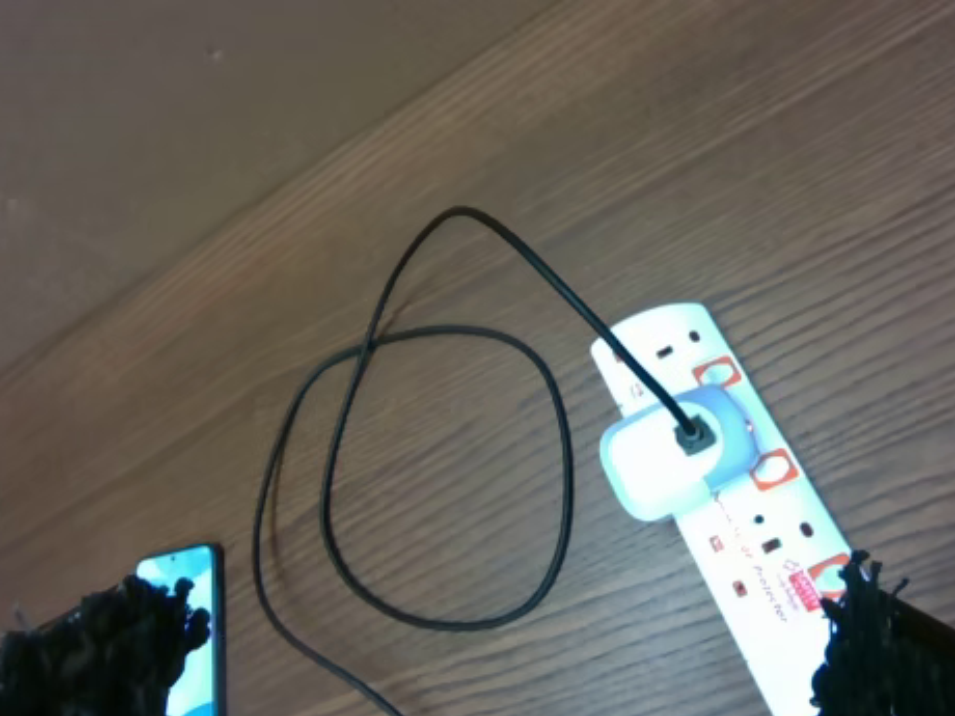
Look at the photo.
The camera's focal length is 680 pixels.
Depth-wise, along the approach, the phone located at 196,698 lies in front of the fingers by 23cm.
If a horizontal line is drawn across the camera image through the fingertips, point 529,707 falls below it.
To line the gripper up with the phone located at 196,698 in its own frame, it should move 21cm to the left and 30cm down.
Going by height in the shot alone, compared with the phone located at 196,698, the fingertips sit higher.
